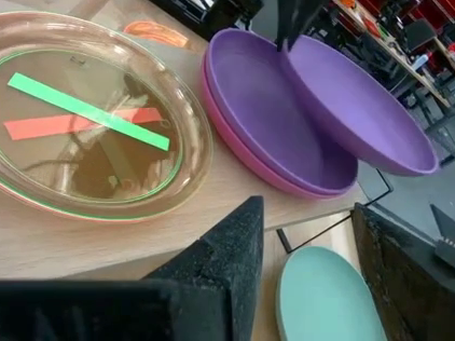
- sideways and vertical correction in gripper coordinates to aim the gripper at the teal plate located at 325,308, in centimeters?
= 6.0 right; 29.5 down
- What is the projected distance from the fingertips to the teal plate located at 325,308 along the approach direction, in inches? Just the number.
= 10.0
